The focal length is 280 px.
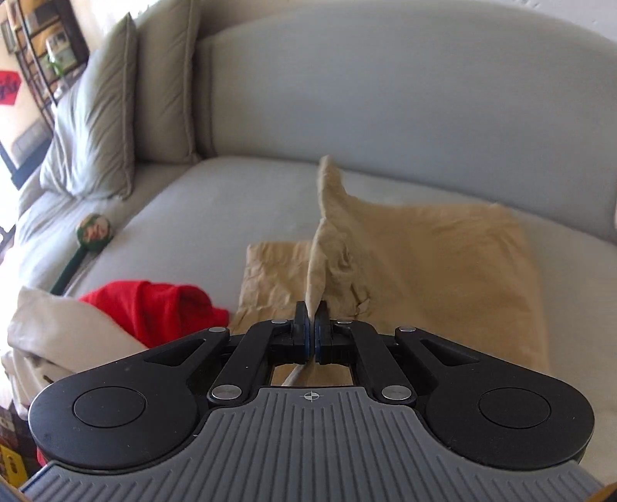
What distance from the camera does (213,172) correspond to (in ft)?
1.639

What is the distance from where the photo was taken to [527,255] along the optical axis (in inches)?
9.49

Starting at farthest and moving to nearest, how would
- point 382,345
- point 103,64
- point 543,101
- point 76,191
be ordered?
point 76,191, point 103,64, point 543,101, point 382,345

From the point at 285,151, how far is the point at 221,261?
24.7 centimetres

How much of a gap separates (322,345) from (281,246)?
22.6 cm

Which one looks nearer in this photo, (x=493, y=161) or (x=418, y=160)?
(x=493, y=161)

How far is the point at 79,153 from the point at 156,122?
0.285 meters

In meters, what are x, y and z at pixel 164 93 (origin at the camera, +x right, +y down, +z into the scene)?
(-0.327, -0.327, 0.507)

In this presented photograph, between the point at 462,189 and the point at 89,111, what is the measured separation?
2.629 feet

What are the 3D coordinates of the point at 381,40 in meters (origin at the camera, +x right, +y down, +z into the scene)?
(0.093, -0.282, 0.322)

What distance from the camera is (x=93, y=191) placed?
0.553 meters

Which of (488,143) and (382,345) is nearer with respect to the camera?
(382,345)

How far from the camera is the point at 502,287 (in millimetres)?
188

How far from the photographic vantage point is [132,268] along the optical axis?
36.8 centimetres

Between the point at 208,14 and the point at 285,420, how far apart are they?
807 millimetres

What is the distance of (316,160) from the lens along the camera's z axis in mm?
460

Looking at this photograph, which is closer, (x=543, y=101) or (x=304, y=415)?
(x=304, y=415)

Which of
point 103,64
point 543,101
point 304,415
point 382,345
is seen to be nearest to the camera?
point 304,415

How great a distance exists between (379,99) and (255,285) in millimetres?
295

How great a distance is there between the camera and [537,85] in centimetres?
22.7

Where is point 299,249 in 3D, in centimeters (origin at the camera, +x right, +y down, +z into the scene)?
(-1.6, 0.6, 30.7)

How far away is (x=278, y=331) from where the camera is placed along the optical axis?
94 mm

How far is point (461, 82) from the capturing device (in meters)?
0.287
